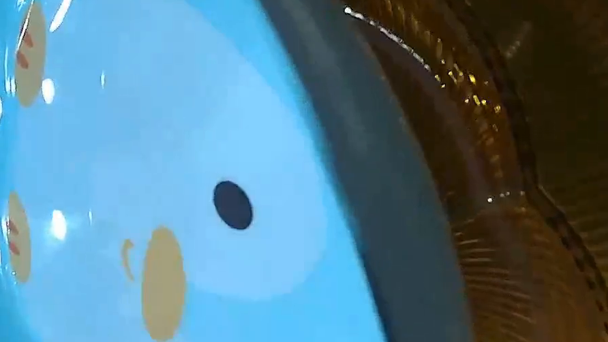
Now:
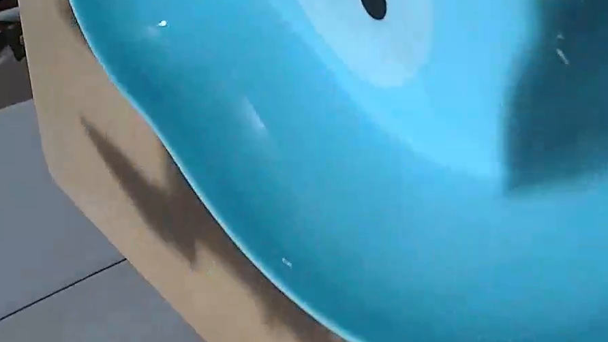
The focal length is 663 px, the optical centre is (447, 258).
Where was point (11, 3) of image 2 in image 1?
out of view
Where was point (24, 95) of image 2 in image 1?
out of view
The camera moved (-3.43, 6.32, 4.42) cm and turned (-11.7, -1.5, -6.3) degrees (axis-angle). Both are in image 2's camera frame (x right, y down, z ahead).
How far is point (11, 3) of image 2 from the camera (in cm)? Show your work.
Same point in image 1: out of view, so can't triangulate
Depth by eye ~ 112.8 cm
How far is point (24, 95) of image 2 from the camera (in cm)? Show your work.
Same point in image 1: out of view, so can't triangulate
Depth by eye ~ 136.4 cm
